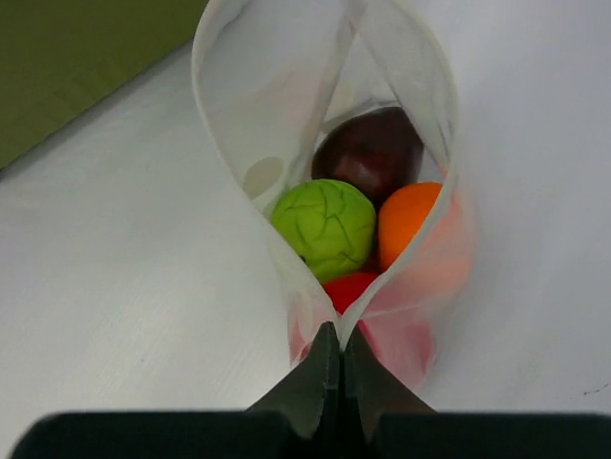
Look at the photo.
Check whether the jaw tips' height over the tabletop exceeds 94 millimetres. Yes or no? yes
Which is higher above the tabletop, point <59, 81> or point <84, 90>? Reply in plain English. The one that's higher is point <59, 81>.
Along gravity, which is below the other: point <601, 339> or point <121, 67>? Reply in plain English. Of point <601, 339> and point <121, 67>, point <601, 339> is lower.
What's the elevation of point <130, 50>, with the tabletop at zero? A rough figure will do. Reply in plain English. Relative to the tabletop, the height of point <130, 50> is 49 millimetres.
